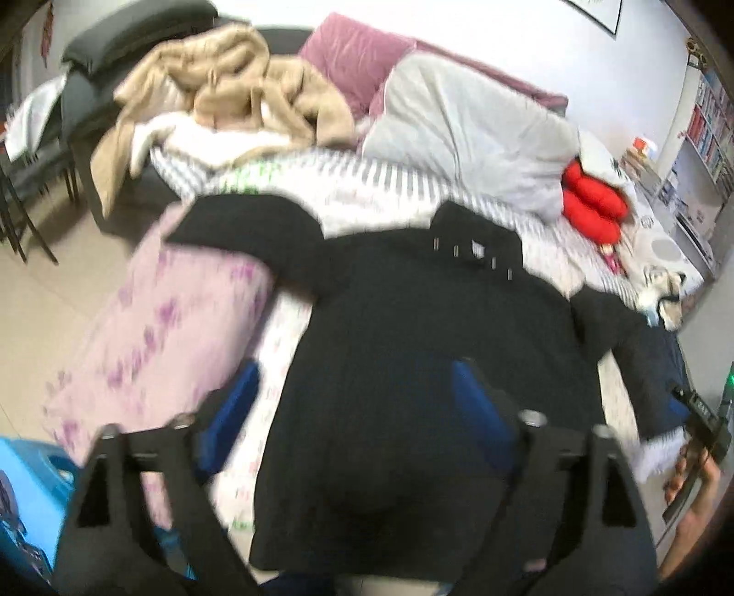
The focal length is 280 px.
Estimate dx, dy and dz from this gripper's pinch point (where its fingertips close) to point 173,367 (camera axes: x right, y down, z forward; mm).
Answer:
(-220, 61, 149)

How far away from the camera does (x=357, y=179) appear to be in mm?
689

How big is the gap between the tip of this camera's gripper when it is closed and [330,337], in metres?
0.291

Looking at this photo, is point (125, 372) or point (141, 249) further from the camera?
point (141, 249)

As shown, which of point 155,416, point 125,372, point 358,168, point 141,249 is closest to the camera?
point 155,416

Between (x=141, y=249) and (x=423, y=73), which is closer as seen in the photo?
(x=141, y=249)

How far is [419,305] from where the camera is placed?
49.5 cm

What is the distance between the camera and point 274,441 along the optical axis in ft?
0.997

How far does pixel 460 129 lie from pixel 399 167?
0.265 metres

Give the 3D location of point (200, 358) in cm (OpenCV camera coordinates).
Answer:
(-18.9, 8.6, 29.8)

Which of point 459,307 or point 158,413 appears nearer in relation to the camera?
point 158,413

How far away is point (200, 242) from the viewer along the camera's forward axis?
41.8cm

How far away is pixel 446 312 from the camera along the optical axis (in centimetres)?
49.9

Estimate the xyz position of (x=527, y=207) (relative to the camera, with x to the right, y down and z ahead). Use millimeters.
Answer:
(612, -286, 838)

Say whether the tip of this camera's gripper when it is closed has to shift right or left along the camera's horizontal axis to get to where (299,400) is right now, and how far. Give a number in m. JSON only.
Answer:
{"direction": "left", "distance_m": 0.073}

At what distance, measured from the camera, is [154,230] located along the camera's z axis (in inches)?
18.87

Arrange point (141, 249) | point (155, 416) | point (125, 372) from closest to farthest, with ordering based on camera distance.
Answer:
point (155, 416) → point (125, 372) → point (141, 249)

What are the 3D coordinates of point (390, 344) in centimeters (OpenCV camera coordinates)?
(5.4, 8.8, 42.9)

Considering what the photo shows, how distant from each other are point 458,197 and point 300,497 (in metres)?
0.811

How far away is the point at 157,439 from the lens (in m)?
0.061

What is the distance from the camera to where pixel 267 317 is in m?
0.449

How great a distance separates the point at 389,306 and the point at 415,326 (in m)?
0.055

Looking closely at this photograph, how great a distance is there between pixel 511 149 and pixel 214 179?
1004 millimetres

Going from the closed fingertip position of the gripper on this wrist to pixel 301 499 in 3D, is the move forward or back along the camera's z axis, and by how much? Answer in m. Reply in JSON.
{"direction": "forward", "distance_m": 0.132}

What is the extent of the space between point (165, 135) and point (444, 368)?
0.996 metres

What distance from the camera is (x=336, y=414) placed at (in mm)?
342

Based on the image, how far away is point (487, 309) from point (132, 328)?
24.86 inches
